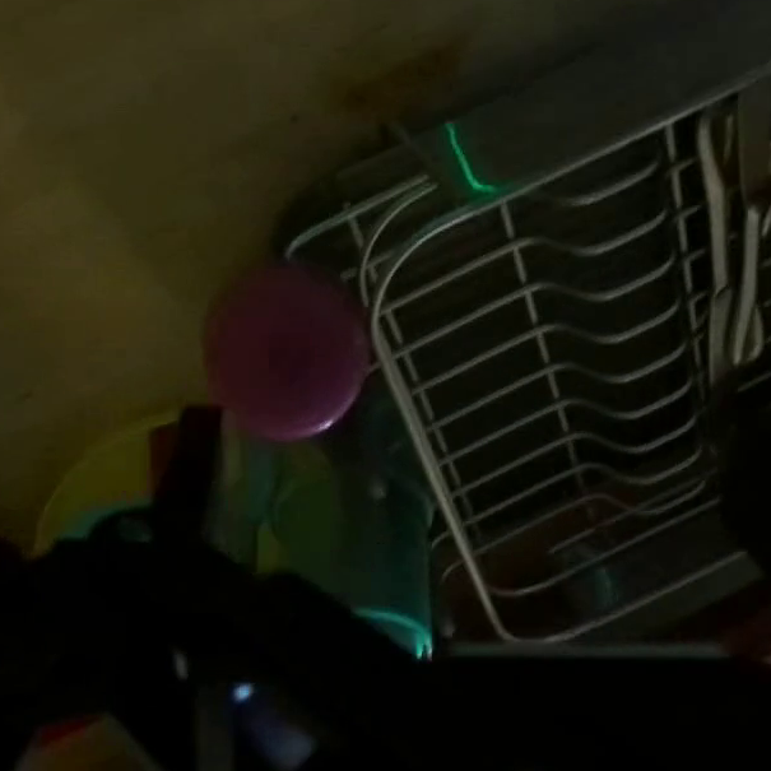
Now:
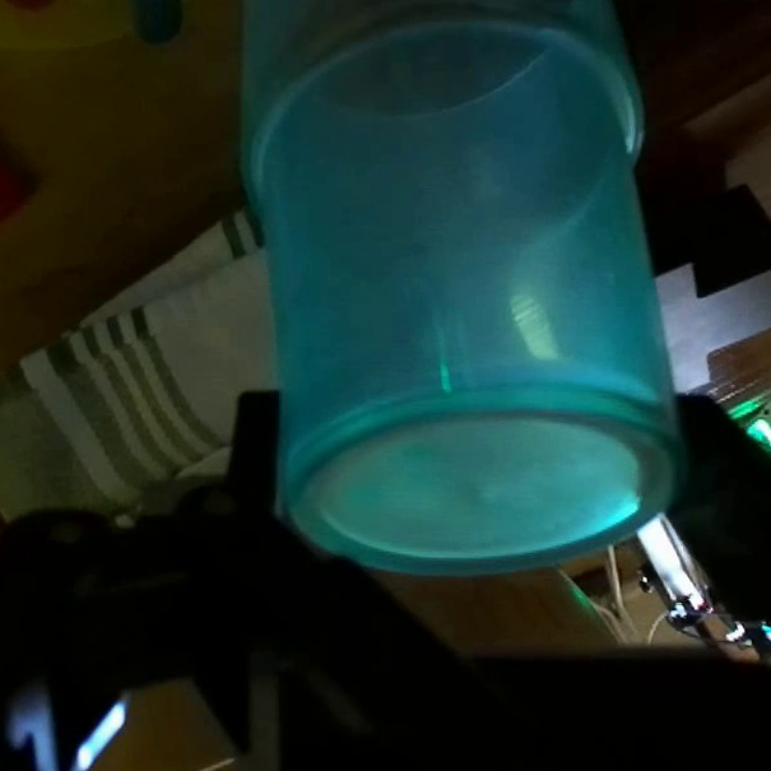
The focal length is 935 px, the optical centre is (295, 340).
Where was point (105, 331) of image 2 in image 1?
out of view
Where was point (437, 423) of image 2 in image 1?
moved
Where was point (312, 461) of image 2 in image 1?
moved
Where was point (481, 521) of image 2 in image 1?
out of view
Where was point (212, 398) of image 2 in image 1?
out of view
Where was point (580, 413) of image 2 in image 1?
moved
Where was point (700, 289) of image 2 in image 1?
out of view
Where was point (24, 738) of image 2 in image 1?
on the gripper
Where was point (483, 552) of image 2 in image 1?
out of view
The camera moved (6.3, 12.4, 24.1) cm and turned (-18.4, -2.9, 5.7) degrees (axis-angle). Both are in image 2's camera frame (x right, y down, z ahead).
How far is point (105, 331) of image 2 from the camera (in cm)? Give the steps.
Match in image 1: out of view, so can't triangulate
Depth by eye ≈ 39.6 cm
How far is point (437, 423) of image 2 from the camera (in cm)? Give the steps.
Match in image 1: it moved, so can't triangulate
Depth by eye ≈ 13.3 cm
